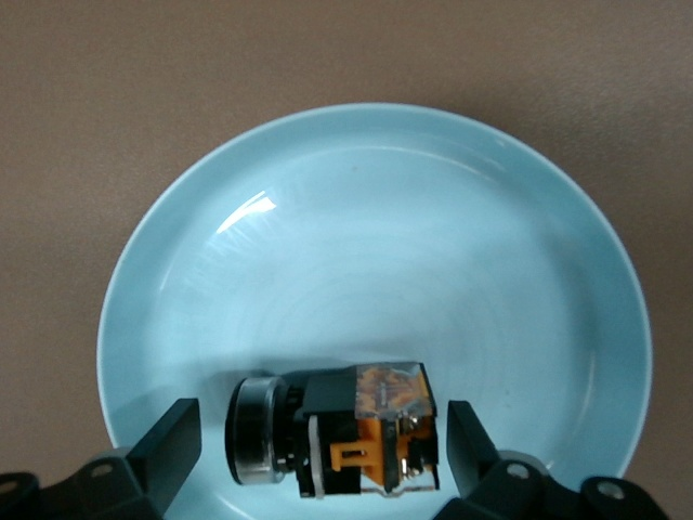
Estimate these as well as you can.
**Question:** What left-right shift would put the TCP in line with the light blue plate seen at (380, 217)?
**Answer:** 2.1 centimeters to the right.

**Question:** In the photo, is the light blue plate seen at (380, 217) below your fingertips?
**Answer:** No.

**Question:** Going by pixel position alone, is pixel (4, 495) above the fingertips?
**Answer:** No.

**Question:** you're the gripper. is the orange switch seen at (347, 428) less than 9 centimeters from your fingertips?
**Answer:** Yes.

